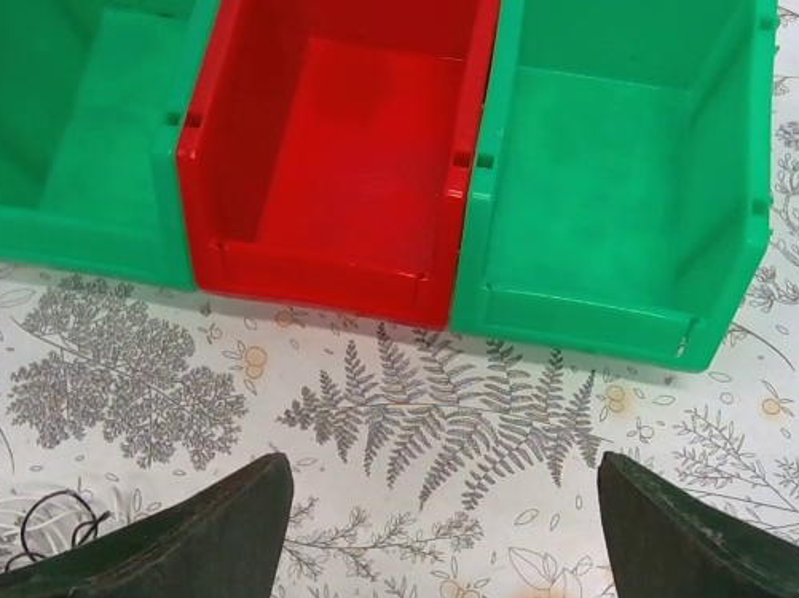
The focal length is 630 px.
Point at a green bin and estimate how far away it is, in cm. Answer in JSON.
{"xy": [619, 211], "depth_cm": 33.3}
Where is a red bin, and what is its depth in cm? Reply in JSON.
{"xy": [332, 126], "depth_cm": 34.0}
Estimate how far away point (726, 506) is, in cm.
30.0
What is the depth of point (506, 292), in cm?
27.3
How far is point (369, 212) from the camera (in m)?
0.328
